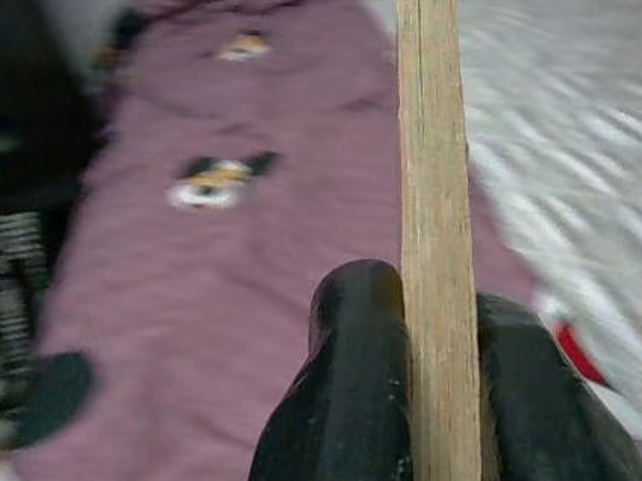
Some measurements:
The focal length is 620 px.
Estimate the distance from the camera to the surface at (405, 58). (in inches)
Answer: Roughly 3.9 inches.
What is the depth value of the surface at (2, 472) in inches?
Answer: Maybe 17.8 inches.
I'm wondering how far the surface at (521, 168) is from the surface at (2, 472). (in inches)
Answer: Looks like 20.6 inches.
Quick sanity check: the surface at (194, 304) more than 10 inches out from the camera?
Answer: yes
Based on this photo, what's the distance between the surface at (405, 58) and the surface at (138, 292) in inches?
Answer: It's about 20.2 inches.
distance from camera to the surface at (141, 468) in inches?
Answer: The surface at (141, 468) sits about 15.7 inches away.
